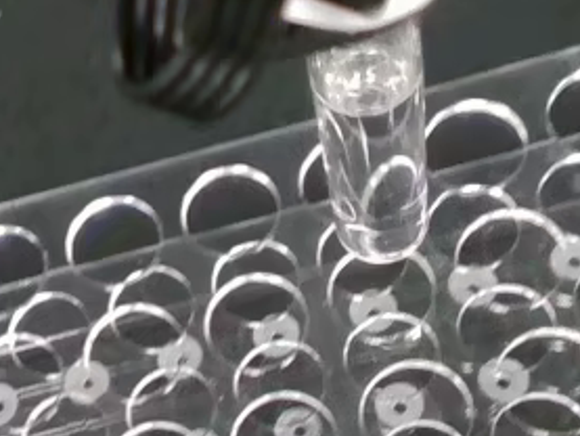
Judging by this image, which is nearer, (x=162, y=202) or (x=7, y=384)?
(x=162, y=202)

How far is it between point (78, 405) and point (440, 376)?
0.282ft

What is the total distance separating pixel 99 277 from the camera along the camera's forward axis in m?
0.305

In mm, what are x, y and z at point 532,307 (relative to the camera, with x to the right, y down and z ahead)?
(56, 21, 302)

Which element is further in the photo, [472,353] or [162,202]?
[472,353]

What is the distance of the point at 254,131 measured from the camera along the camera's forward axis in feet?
1.108

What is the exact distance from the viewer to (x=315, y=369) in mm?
301

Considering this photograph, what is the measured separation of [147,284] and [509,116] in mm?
93

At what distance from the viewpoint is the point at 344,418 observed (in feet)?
0.971

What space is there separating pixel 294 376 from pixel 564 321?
0.063 meters

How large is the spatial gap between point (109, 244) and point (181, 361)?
0.112ft

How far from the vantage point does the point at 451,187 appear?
0.313 m

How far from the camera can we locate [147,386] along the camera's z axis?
304 mm

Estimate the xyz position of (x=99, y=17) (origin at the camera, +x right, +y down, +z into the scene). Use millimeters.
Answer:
(-54, -57, 361)

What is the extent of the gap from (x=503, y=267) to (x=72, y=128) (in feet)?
0.398

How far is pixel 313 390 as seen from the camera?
0.299 metres

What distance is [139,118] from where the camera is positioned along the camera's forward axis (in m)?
0.345

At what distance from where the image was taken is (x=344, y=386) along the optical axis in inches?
11.76

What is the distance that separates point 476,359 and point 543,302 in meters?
0.020

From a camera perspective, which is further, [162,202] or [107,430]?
[107,430]

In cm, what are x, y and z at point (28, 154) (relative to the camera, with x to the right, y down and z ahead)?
(-7.1, -1.8, 34.4)
